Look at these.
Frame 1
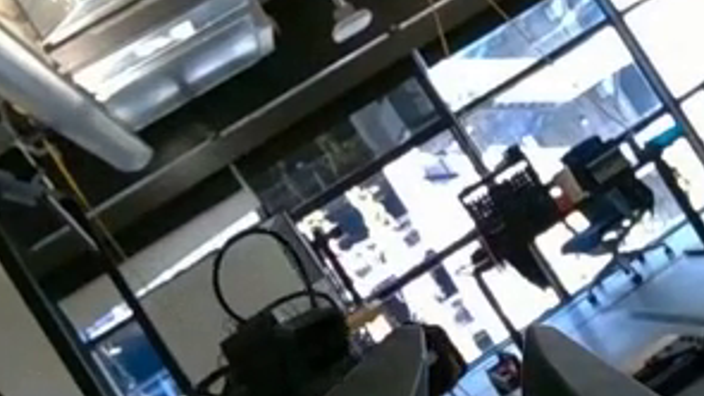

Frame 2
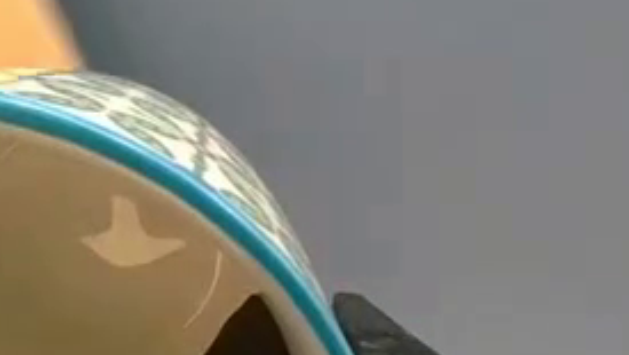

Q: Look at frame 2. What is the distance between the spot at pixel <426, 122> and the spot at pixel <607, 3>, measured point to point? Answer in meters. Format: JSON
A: {"answer_m": 0.06}
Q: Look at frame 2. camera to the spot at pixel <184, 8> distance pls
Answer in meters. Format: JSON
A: {"answer_m": 0.25}
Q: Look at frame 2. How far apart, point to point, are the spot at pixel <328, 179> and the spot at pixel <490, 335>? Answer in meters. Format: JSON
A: {"answer_m": 0.07}
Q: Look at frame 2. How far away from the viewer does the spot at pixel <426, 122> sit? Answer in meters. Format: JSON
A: {"answer_m": 0.24}
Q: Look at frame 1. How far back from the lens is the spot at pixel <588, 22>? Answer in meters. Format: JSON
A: {"answer_m": 4.16}
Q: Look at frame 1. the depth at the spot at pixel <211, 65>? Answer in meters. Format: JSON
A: {"answer_m": 3.56}
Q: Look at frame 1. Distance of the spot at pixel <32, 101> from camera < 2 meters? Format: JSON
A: {"answer": false}
